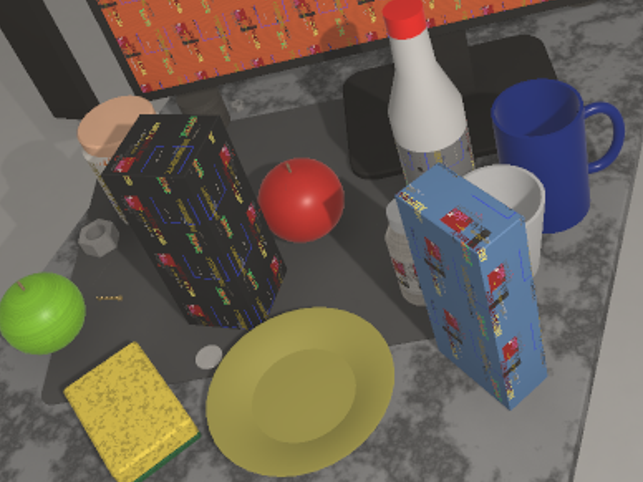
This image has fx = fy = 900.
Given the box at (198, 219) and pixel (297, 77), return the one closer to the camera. the box at (198, 219)
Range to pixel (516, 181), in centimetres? 72.2cm
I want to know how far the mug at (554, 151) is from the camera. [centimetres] 69.5cm
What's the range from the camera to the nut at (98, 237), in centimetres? 90.9cm
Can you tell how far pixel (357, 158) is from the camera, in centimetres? 87.6cm
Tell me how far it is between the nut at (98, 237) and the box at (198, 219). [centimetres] 26.5cm
